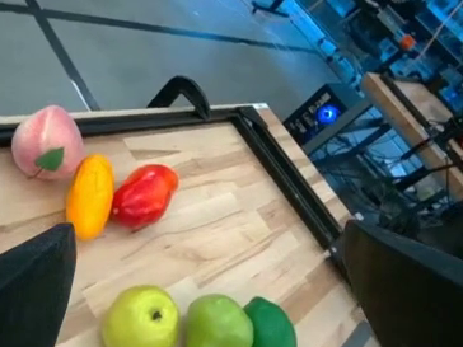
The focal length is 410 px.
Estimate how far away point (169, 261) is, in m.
0.53
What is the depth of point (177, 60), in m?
2.85
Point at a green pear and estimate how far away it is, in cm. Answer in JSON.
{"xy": [216, 319], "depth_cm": 42.9}
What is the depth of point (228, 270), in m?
0.57
